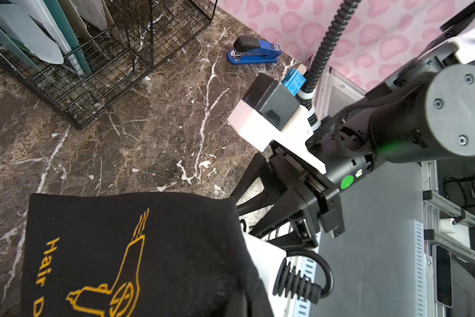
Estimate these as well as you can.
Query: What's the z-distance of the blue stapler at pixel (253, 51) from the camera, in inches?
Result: Estimated at 21.2 inches.
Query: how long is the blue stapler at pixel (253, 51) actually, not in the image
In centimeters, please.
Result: It comes to about 14.0 centimeters.
